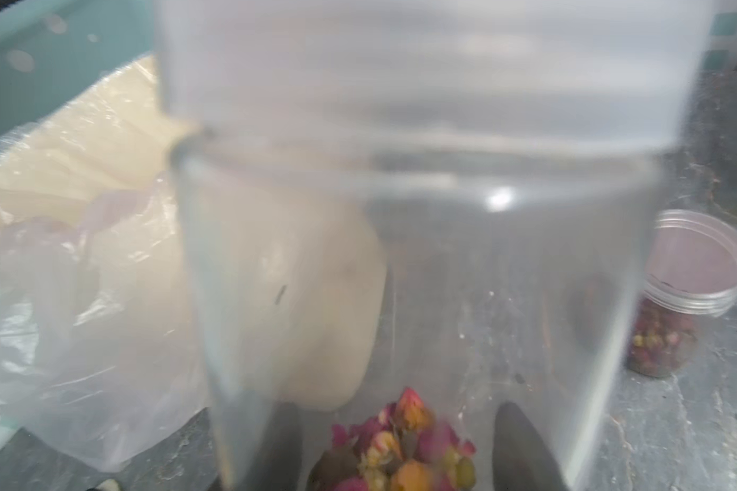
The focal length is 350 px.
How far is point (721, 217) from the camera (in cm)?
36.2
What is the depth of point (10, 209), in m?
0.221
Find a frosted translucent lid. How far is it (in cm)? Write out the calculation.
Position in the image: (702, 261)
Edges: (690, 313), (713, 217)
Size in the image = sqrt((713 - 690)^2 + (313 - 217)^2) = 99 px
Actual size ≈ 6.5 cm
Depth = focal length * actual size / size in the image = 350 * 6.5 / 99 = 23.0 cm
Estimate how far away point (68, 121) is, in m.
0.271
